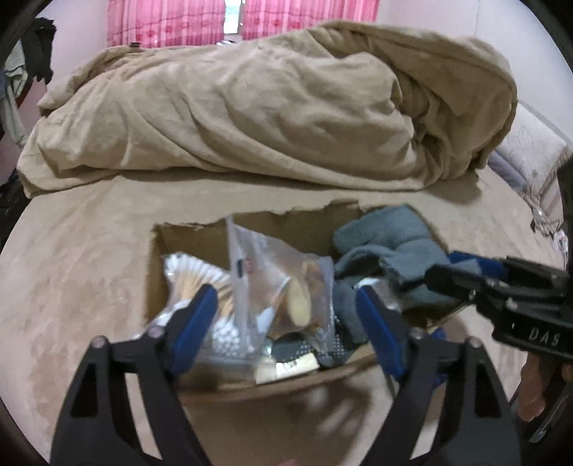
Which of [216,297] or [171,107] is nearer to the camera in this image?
[216,297]

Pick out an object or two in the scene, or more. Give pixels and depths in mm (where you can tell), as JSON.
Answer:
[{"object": "silvery packet", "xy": [190, 276], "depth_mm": 137}, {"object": "heaped tan duvet", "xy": [269, 108], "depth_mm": 259}, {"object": "open cardboard box", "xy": [251, 220], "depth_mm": 171}, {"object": "pillow", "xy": [530, 154]}, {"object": "grey knitted garment", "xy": [390, 247], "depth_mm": 174}]

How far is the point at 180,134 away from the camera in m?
0.261

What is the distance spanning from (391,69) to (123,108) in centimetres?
46.5

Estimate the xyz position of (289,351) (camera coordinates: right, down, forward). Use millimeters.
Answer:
(3, 80, 132)

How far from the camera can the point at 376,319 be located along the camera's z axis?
85 millimetres

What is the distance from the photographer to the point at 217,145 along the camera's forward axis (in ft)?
0.902

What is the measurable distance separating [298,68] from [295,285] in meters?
0.307

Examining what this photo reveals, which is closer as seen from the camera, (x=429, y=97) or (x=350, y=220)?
(x=350, y=220)

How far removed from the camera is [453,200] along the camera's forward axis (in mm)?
384

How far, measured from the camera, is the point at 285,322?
12.3 cm

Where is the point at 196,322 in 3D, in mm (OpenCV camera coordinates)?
(-37, 38, 83)

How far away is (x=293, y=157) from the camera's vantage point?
0.299 m

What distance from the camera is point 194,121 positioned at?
25.9 centimetres

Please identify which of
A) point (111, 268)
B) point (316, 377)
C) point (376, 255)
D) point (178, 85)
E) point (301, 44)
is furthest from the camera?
point (301, 44)

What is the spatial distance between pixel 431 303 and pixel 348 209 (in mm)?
110

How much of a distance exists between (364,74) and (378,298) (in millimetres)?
321

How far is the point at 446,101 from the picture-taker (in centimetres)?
26.1
